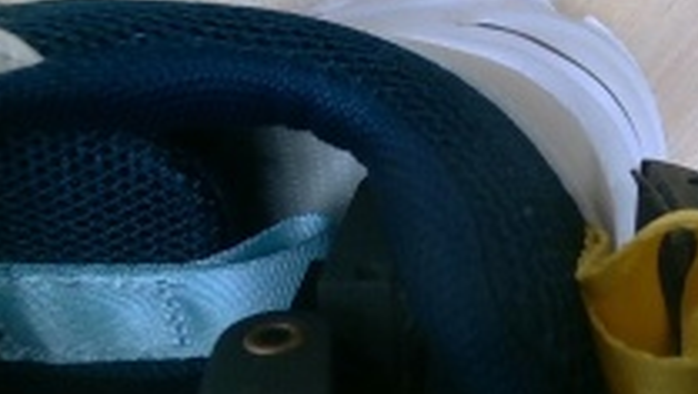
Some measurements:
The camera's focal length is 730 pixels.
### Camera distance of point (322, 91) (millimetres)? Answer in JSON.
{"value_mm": 83}

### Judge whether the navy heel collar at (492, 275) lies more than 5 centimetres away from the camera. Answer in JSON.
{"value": true}

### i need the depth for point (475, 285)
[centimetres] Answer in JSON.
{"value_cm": 7.1}

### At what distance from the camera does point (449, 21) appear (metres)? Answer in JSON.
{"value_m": 0.135}

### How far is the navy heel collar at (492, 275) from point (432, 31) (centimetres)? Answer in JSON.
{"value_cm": 7.1}

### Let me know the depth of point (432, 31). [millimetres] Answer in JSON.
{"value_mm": 132}

